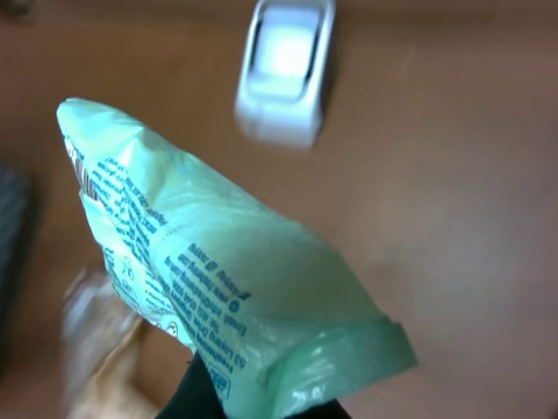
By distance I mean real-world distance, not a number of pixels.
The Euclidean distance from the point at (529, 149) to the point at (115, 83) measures 0.54 metres.
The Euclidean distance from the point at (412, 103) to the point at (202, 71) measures 0.28 metres.
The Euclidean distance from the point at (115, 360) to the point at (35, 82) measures 0.47 metres.
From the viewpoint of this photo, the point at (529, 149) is 0.37 metres away.
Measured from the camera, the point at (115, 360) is 0.44 metres away.
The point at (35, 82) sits 0.61 metres from the camera.
